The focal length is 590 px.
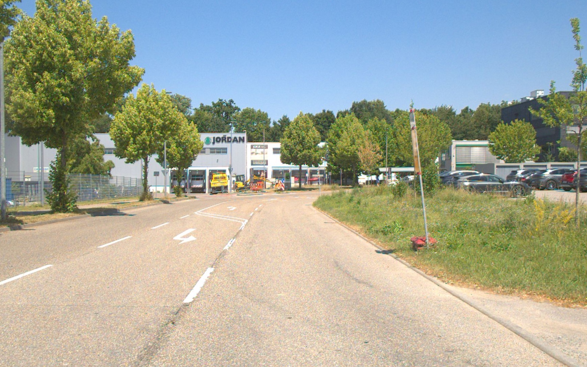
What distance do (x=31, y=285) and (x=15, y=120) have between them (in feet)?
48.2

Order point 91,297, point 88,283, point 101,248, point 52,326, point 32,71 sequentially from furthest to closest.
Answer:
1. point 32,71
2. point 101,248
3. point 88,283
4. point 91,297
5. point 52,326

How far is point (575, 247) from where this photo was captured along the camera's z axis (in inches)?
420

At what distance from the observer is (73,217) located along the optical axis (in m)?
23.2

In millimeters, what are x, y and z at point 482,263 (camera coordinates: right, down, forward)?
(3210, 1297, 10019)

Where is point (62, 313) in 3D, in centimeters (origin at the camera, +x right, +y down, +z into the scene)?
(-271, 145, 681)

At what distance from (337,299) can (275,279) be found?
1.65 meters

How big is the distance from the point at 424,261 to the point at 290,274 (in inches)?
110

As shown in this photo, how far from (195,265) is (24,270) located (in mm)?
2949

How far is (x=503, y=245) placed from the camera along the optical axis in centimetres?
1192

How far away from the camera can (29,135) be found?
2365 cm

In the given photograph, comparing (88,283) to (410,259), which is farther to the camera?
(410,259)

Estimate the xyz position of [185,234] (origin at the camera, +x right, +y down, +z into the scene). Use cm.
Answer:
(-323, 146, 1740)

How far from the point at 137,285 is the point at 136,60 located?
1807 cm

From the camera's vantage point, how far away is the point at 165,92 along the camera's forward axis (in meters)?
40.9

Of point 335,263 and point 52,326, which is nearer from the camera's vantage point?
point 52,326

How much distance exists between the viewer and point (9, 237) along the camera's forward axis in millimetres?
15815

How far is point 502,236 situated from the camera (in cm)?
1392

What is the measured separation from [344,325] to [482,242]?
23.3 feet

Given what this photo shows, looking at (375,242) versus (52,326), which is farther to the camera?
(375,242)

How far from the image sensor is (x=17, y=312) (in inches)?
265

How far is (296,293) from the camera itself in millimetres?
8208

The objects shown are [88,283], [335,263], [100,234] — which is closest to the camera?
[88,283]
